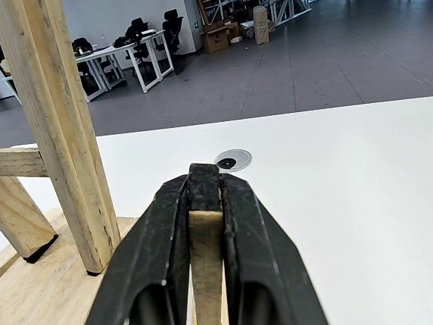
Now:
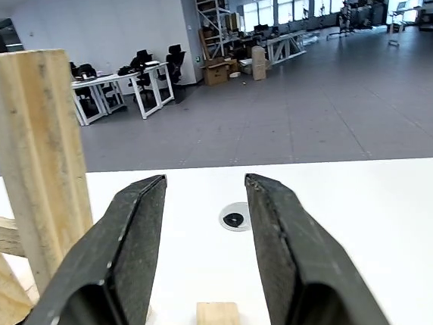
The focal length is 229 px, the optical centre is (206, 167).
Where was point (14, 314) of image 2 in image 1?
[40, 237]
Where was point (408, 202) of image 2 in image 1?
[386, 134]
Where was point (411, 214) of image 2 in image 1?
[386, 144]
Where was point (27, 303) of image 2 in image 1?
[51, 230]
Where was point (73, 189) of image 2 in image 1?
[76, 108]
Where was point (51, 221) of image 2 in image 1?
[62, 134]
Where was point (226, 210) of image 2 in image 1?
[221, 157]
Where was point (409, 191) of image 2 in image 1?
[388, 125]
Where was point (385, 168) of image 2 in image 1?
[370, 108]
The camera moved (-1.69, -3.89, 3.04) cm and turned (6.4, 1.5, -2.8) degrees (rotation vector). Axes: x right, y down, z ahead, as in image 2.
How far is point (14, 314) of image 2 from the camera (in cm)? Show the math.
In image 1: (40, 237)
Lens distortion: small
With the camera's turn undone = (40, 237) rotated by (-6.4, -1.5, 2.8) degrees = (20, 259)
Parallax in y = 259 - 314 = -55 px
Pixels from centre = 259 - 167 = 92 px
Depth = (focal length * move down - pixels from centre * move ahead) / parallax = (229 * (-3.89) - 92 * 3.04) / (-55) = (-890.81 - 279.68) / (-55) = -1170.49 / (-55) = 21.3 cm
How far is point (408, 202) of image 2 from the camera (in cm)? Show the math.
In image 1: (386, 134)
Lens distortion: small
With the camera's turn undone = (386, 134) rotated by (-6.4, -1.5, 2.8) degrees = (376, 169)
Parallax in y = 169 - 202 = -33 px
Pixels from centre = 169 - 167 = 2 px
Depth = (focal length * move down - pixels from centre * move ahead) / parallax = (229 * (-3.89) - 2 * 3.04) / (-33) = (-890.81 - 6.08) / (-33) = -896.89 / (-33) = 27.2 cm
